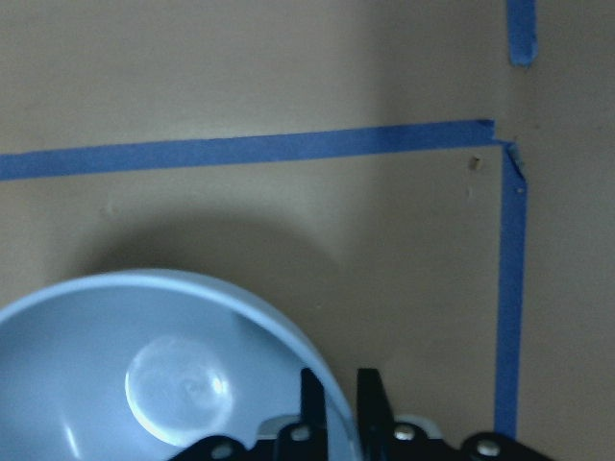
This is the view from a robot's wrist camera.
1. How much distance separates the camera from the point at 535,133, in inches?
The camera is 6.5 inches from the point at 535,133.
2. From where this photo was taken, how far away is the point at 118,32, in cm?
Estimated at 16.0 centimetres.
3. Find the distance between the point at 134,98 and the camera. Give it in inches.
Close to 6.5 inches.
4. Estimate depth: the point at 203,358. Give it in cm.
The camera is 17.9 centimetres from the point at 203,358.
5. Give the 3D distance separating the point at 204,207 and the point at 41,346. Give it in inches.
That's roughly 3.1 inches.
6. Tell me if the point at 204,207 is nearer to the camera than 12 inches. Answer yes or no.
yes
